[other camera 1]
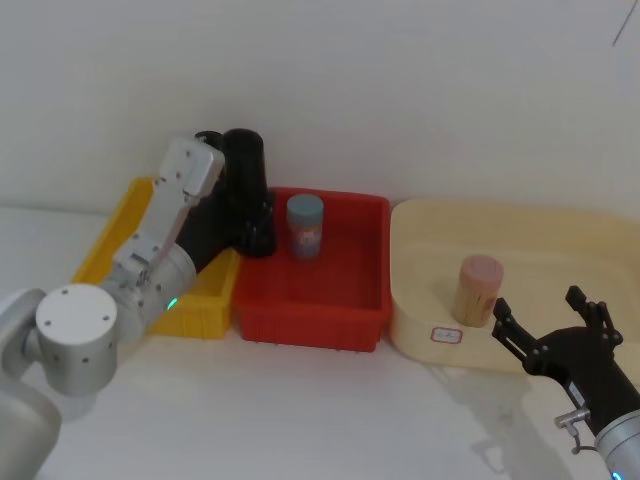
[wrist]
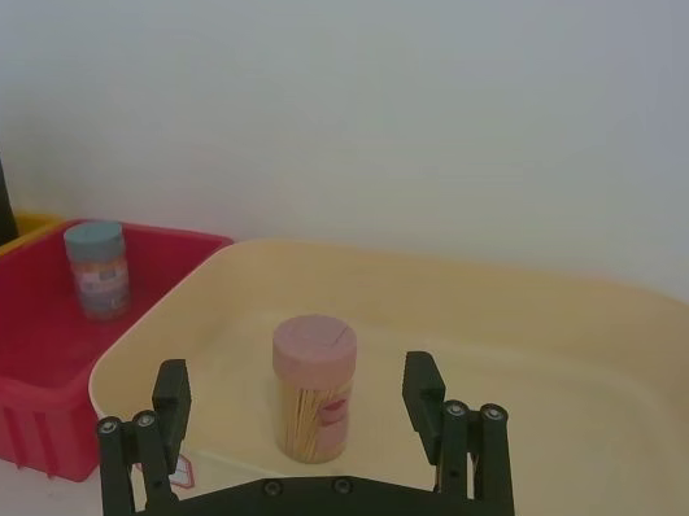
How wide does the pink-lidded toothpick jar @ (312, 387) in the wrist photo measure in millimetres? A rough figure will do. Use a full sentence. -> The width of the pink-lidded toothpick jar @ (312, 387) in the wrist photo is 43 mm.
